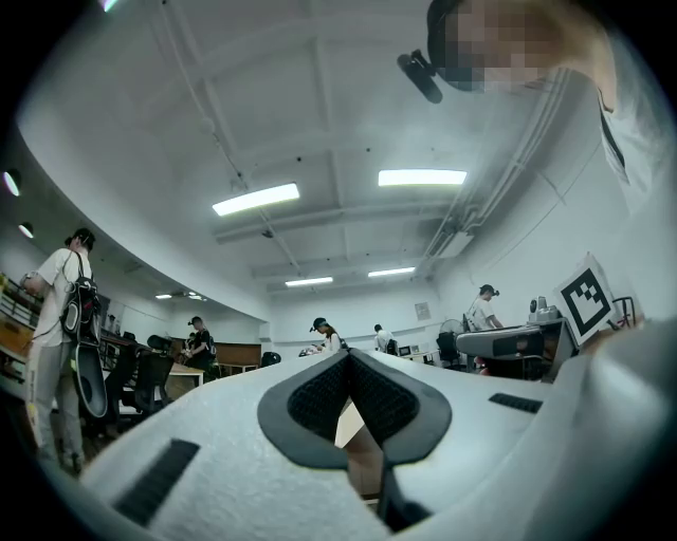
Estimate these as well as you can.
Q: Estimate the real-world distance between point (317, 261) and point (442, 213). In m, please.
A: Approx. 3.3 metres.
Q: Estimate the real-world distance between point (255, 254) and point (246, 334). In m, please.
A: Approx. 3.0 metres.
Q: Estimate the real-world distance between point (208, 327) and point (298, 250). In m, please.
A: Approx. 4.9 metres.
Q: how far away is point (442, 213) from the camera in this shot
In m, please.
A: Approx. 2.9 metres.
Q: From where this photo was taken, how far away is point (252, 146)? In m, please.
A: Approx. 1.8 metres.
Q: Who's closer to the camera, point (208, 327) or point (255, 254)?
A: Point (255, 254).
